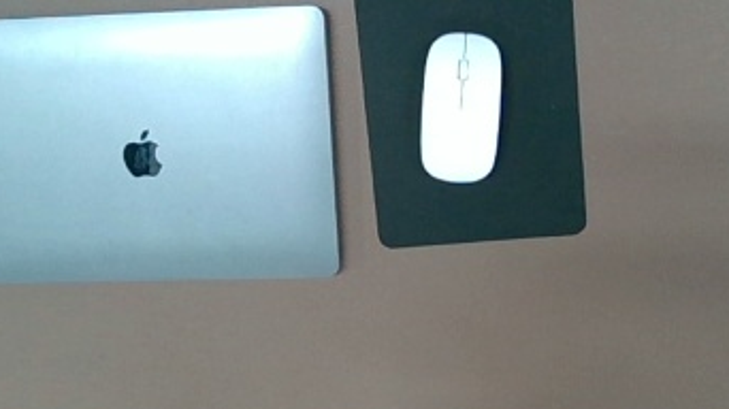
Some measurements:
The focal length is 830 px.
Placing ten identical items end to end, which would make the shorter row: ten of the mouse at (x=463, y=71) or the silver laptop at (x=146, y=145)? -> The mouse.
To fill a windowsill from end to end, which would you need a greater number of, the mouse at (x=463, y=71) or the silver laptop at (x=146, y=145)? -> The mouse.
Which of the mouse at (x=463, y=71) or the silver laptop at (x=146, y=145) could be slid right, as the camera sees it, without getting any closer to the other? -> The mouse.
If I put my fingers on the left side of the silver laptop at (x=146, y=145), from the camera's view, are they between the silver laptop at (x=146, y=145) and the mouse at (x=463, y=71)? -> No.
